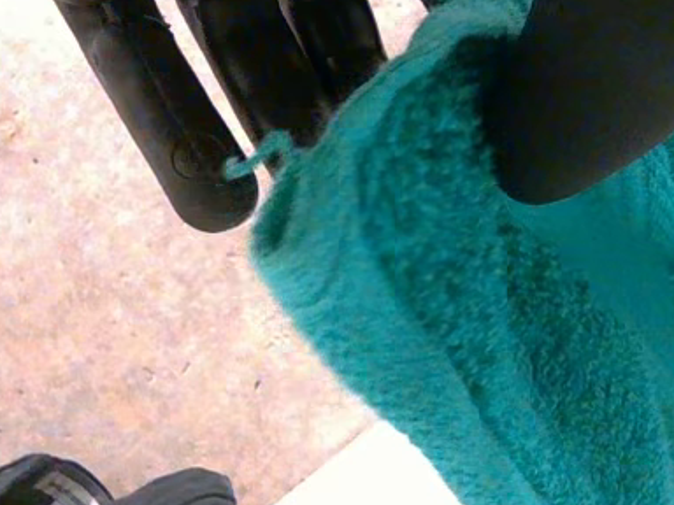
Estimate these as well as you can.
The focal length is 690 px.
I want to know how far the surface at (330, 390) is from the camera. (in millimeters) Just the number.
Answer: 663
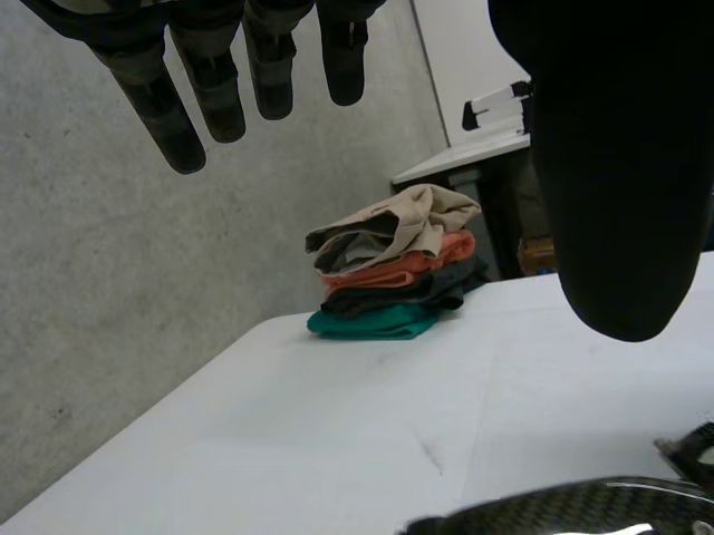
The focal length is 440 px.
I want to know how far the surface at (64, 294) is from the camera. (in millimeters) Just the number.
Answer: 622
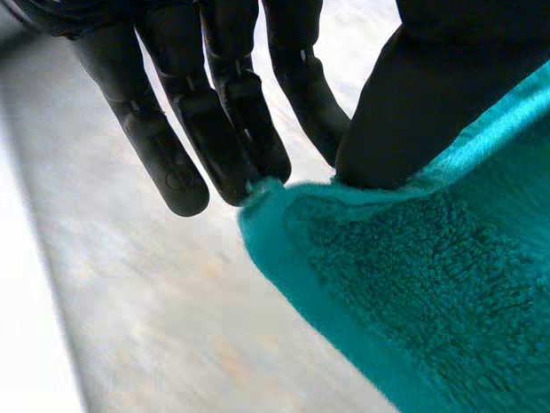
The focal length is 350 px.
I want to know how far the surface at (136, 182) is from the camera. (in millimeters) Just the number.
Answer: 729
